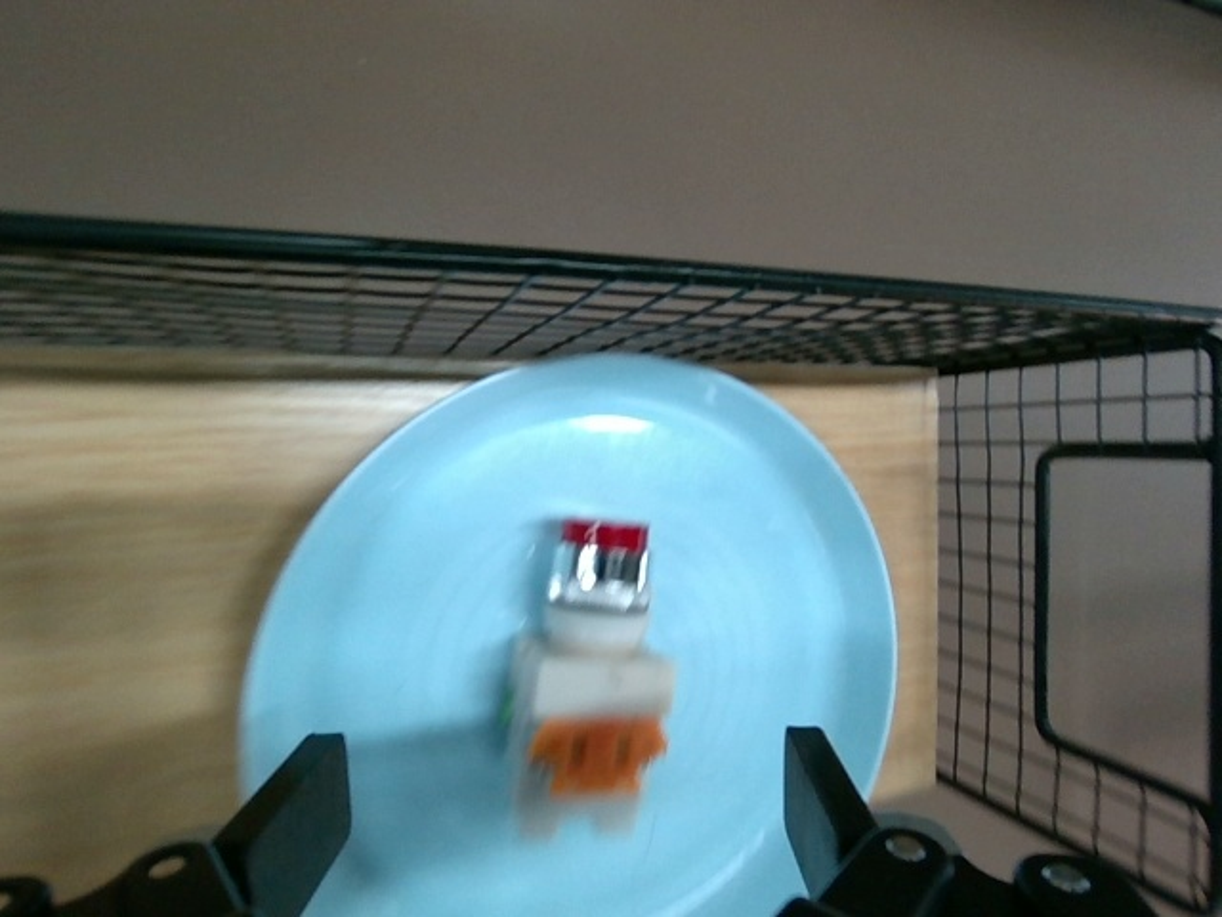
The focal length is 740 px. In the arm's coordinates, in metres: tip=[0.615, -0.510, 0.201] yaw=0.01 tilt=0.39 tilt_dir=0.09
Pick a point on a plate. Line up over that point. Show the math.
Plate: at (409, 587)
Spot straight below the gripper: (524, 690)
Gap right in the picture: about -0.028 m
Gap up in the picture: about 0.028 m
Picture right, in the arm's axes = (cos(yaw), sin(yaw)) = (cos(0.01), sin(0.01)) = (1.000, 0.010)
Picture up, in the arm's axes = (-sin(yaw), cos(yaw)) = (-0.010, 1.000)
Move = gap right * picture right + gap up * picture up = -0.028 * (1.000, 0.010) + 0.028 * (-0.010, 1.000) = (-0.028, 0.028) m
Target = tip + move = (0.615, -0.510) + (-0.028, 0.028) = (0.587, -0.482) m
Length of the move = sqrt((-0.028)^2 + 0.028^2) = 0.040 m
Lined up before moving (within 0.02 m)? 0.040 >= 0.02, so no
